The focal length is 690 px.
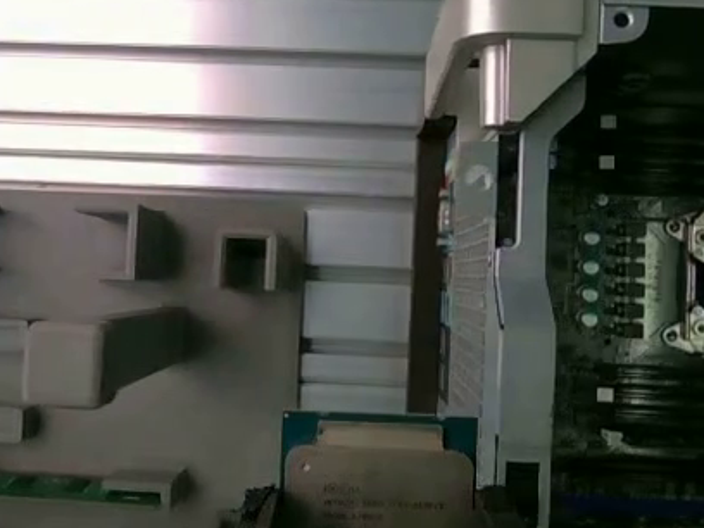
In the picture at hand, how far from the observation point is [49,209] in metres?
0.374

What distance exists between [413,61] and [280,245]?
0.129 metres

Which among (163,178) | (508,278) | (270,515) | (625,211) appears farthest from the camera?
(163,178)

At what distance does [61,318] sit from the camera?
0.371 m

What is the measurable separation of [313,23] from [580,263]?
0.195 meters

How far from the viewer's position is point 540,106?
0.212 meters

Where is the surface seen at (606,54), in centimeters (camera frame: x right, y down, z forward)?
(8.1, -6.6, 21.6)

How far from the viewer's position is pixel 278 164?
14.90 inches

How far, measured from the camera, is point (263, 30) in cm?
38.0

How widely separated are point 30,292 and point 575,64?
305 millimetres

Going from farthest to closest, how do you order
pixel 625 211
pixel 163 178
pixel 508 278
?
1. pixel 163 178
2. pixel 625 211
3. pixel 508 278

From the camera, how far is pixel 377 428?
0.523 ft

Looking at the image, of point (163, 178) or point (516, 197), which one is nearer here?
point (516, 197)

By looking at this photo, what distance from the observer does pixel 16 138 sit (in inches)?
15.00

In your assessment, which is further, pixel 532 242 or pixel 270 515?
pixel 532 242

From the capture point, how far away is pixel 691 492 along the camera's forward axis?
35.1 centimetres

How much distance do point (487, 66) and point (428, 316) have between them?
0.546ft

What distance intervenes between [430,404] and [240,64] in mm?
212

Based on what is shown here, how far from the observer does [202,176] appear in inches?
14.91

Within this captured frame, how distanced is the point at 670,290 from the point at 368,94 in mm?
189

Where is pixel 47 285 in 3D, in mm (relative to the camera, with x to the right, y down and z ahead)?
(-168, 12, 372)

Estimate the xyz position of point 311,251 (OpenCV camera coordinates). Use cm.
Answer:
(-2.2, -0.7, 37.7)

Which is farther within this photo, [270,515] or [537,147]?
[537,147]
